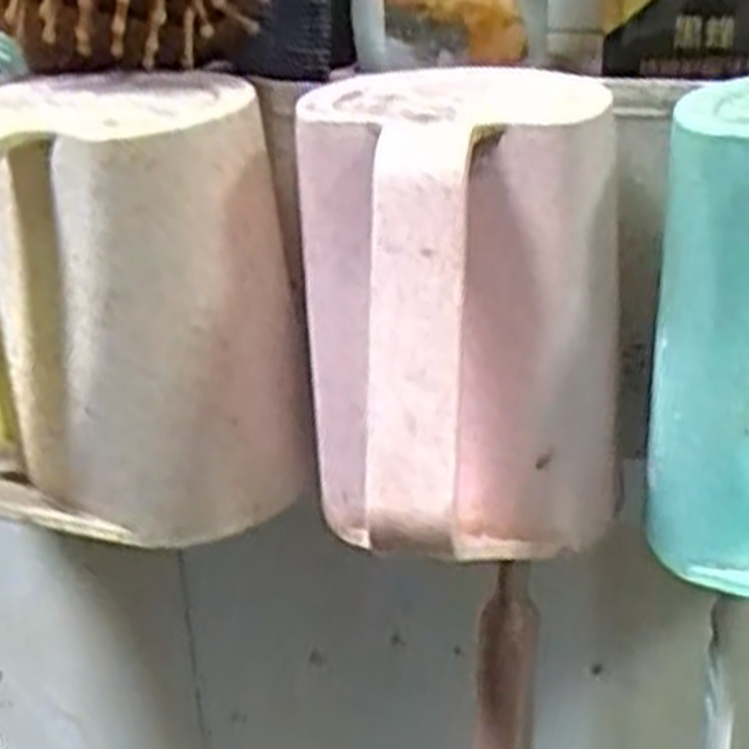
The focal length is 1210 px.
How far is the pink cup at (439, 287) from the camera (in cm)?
26.0
